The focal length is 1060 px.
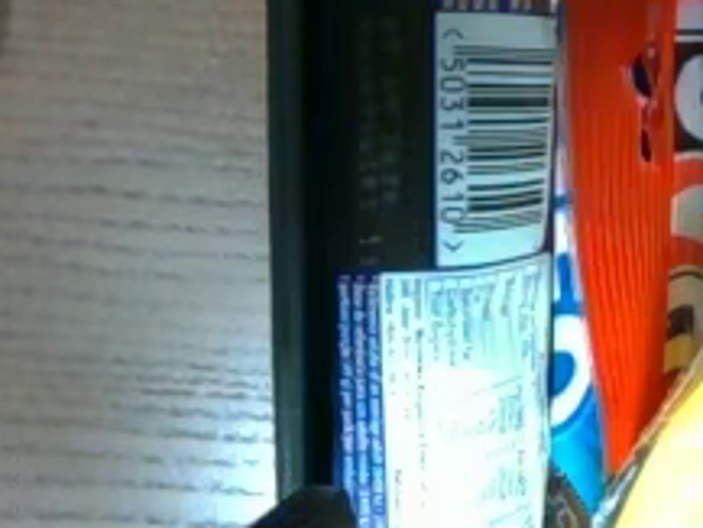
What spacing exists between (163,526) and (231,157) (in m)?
0.072

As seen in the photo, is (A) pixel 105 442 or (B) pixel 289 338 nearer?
(B) pixel 289 338

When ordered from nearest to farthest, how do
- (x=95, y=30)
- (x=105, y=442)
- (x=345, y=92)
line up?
1. (x=345, y=92)
2. (x=95, y=30)
3. (x=105, y=442)

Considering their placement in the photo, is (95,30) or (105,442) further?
(105,442)

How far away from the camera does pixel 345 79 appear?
4.97 inches

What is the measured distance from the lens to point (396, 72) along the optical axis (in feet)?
0.413

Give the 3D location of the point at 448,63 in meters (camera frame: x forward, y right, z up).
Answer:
(0.126, 0.012, 0.024)

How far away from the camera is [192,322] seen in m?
0.205

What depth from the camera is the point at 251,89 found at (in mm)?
193

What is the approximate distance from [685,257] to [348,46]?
0.056 m

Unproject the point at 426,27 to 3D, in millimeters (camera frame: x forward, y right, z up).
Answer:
(125, 9, 28)

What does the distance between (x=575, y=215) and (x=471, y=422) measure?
0.108 ft

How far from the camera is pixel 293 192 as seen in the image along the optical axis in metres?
0.125

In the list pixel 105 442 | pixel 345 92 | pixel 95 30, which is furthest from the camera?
pixel 105 442

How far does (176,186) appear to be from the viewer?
0.198m

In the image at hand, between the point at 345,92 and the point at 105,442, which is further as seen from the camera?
the point at 105,442

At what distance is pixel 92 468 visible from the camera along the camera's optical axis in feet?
0.702

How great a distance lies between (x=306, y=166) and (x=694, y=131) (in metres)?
0.056

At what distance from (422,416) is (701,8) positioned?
2.70 inches

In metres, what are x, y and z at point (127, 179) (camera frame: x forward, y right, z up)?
(0.198, -0.037, 0.015)

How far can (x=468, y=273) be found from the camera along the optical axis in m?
0.130

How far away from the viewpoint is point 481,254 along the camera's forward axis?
0.427 ft

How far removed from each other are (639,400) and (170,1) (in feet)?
0.342
